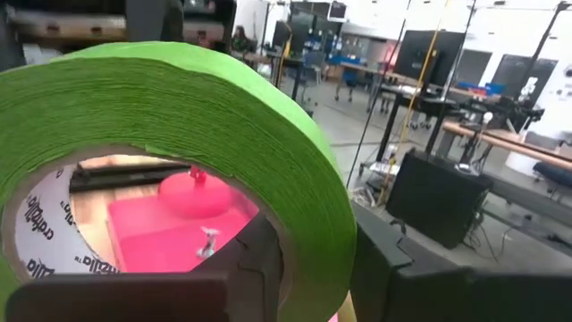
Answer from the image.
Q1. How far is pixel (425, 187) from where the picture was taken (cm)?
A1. 220.9 centimeters

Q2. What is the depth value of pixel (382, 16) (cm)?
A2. 490.6 centimeters

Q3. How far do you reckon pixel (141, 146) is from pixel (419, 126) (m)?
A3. 5.398 meters

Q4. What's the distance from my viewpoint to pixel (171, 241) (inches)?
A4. 19.0 inches

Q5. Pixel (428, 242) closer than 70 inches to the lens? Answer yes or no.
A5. no

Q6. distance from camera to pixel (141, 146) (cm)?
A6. 6.9 centimeters

